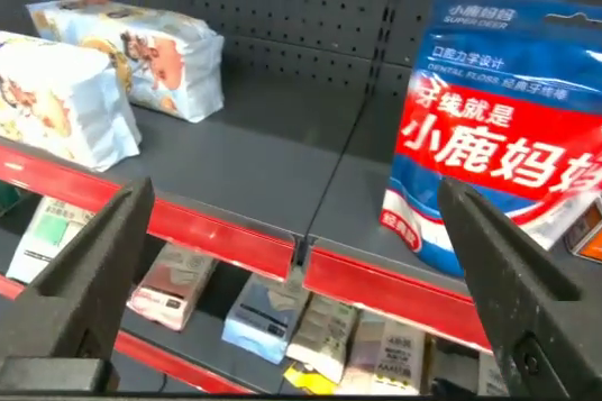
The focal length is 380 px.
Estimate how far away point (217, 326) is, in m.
0.706
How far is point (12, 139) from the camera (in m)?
0.417
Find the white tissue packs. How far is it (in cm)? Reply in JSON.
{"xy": [30, 96], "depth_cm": 33.8}
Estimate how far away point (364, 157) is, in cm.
42.1
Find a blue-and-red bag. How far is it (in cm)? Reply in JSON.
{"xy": [514, 134], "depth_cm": 24.9}
